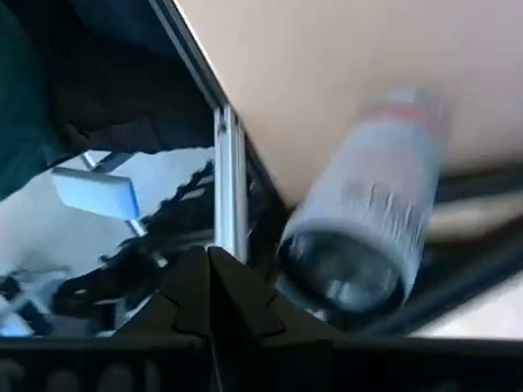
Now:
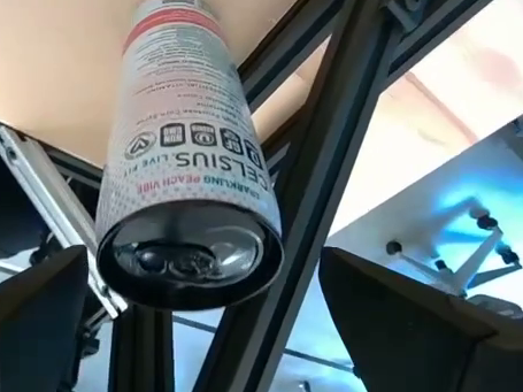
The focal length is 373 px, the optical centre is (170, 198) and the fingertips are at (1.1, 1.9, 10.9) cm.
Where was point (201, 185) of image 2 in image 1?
[379, 240]
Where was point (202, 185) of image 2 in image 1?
[380, 241]
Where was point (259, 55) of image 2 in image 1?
[463, 177]
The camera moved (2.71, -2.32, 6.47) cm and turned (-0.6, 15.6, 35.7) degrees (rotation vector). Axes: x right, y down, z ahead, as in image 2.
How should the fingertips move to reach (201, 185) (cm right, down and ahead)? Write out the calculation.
In image 1: (379, 240)
Lens distortion: small
Without the rotation = (379, 240) rotated by (0.6, -15.6, -35.7) degrees = (252, 144)
Shift in x = 252 - 201 = 51 px
Pixels from centre = 252 - 170 = 82 px
Depth = (focal length * move right - pixels from centre * move ahead) / shift = (373 * 2.71 - 82 * 6.47) / 51 = (1010.83 - 530.54) / 51 = 480.29 / 51 = 9.4 cm
Right of the camera = (x - centre x) * depth / focal length = (201 - 170) * 9.4 / 373 = 0.8 cm
Down from the camera = (y - centre y) * depth / focal length = (185 - 198) * 9.4 / 373 = -0.3 cm
From the fingertips = (right, down, depth) - fingertips = (0.8, -0.3, 9.4) - (1.1, 1.9, 10.9) = (-0.3, -2.2, -1.5) cm
Between the fingers? no
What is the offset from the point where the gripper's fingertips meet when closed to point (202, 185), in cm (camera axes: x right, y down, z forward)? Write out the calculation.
In image 1: (380, 241)
Lens distortion: small
Without the rotation = (380, 241) rotated by (0.6, -15.6, -35.7) degrees = (253, 145)
Shift in x = 253 - 202 = 51 px
Pixels from centre = 253 - 170 = 83 px
Depth = (focal length * move right - pixels from centre * move ahead) / shift = (373 * 2.71 - 83 * 6.47) / 51 = (1010.83 - 537.01) / 51 = 473.82 / 51 = 9.3 cm
Right of the camera = (x - centre x) * depth / focal length = (202 - 170) * 9.3 / 373 = 0.8 cm
Down from the camera = (y - centre y) * depth / focal length = (185 - 198) * 9.3 / 373 = -0.3 cm
From the fingertips = (right, down, depth) - fingertips = (0.8, -0.3, 9.3) - (1.1, 1.9, 10.9) = (-0.3, -2.2, -1.6) cm
Between the fingers? no
